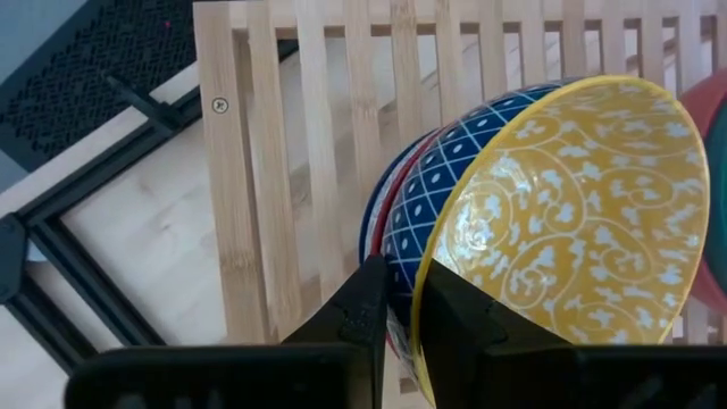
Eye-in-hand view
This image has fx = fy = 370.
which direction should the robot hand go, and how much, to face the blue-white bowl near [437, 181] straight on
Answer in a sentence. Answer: You'd go 0.3 inches to the right and 1.2 inches up.
